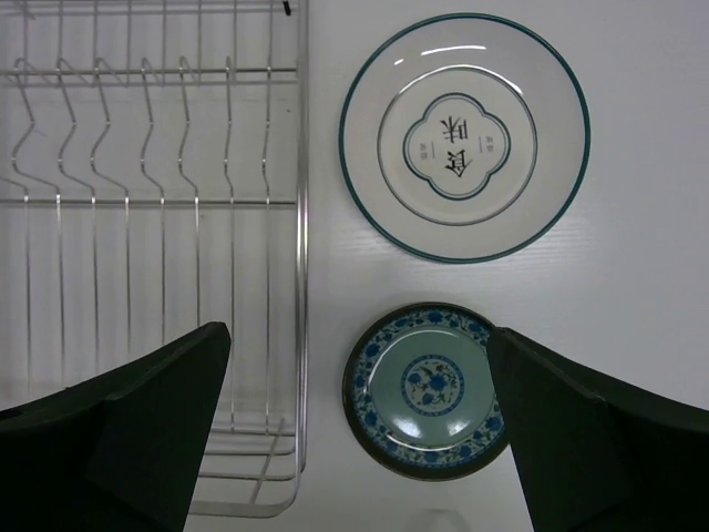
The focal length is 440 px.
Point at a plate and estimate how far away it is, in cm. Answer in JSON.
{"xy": [466, 130], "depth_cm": 36.7}
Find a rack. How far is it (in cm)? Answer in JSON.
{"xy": [153, 115], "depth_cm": 38.2}
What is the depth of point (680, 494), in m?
0.060
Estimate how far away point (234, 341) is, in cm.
38.5
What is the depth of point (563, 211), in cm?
35.8
